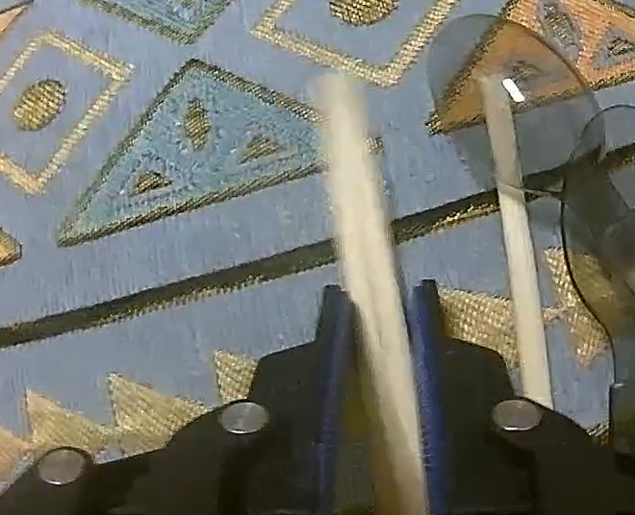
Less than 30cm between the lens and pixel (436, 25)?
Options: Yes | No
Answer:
Yes
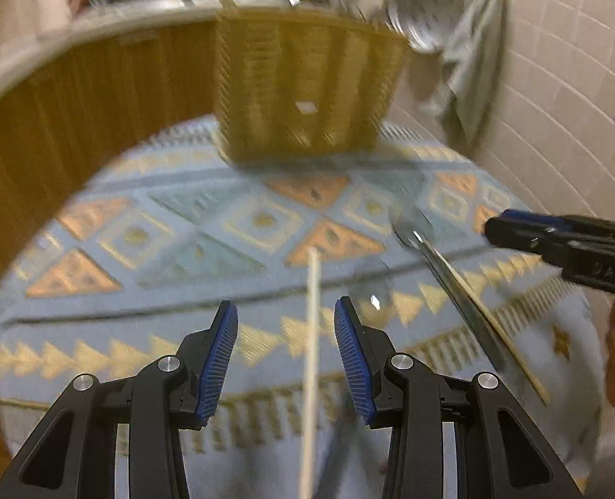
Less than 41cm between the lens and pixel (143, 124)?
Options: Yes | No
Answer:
No
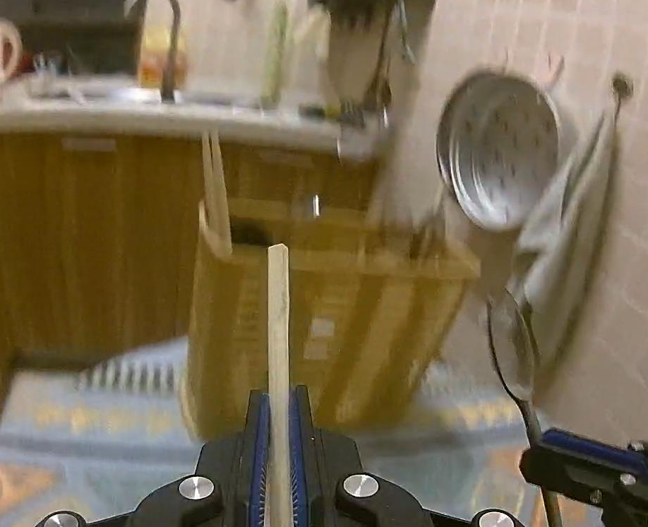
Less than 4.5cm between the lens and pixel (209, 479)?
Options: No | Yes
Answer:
No
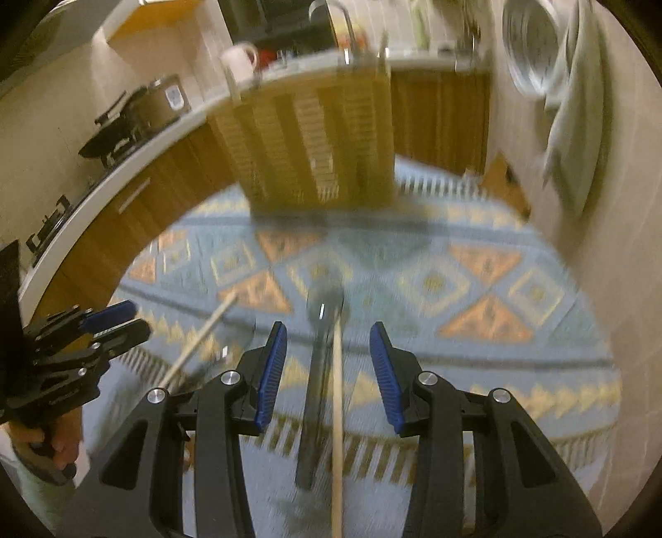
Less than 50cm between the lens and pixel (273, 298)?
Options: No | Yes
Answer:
Yes
